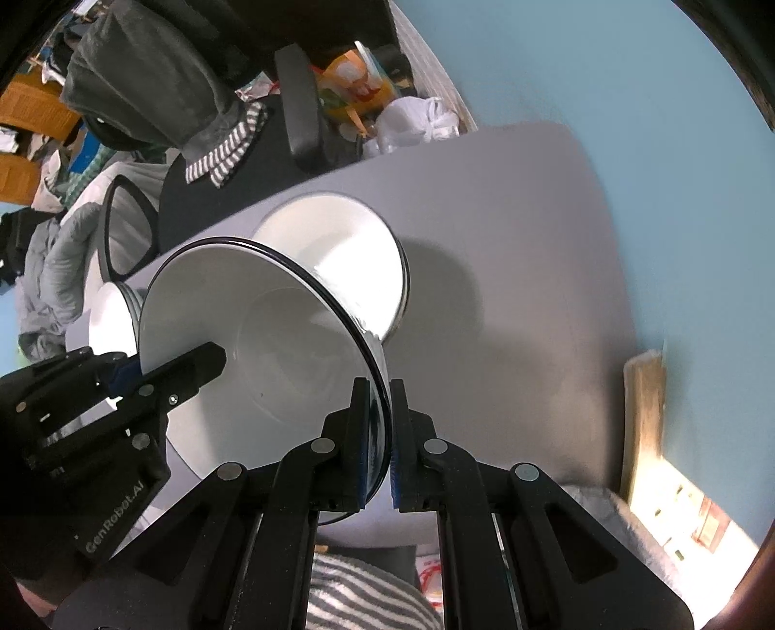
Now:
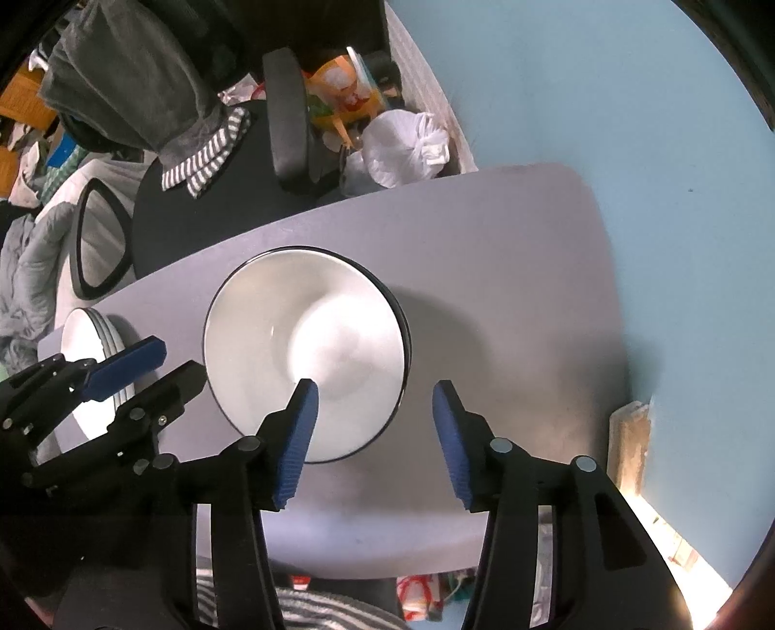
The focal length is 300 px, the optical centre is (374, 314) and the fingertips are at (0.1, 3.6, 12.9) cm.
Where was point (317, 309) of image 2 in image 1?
[329, 252]
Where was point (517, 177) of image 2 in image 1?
[510, 135]
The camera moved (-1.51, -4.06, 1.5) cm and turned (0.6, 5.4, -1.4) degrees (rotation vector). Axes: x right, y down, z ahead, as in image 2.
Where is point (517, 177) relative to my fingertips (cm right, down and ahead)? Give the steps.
Match in image 1: (510, 135)
Lens distortion: too large to triangulate
Estimated depth ~ 20.8 cm
Right of the camera ~ 11.8 cm
Down from the camera ~ -11.3 cm
Offset = (right, down, depth) - fingertips = (11.8, -11.3, 20.8) - (0.1, 3.6, 12.9) = (11.7, -14.9, 7.9) cm
Would closing now pinch that exact spot? no
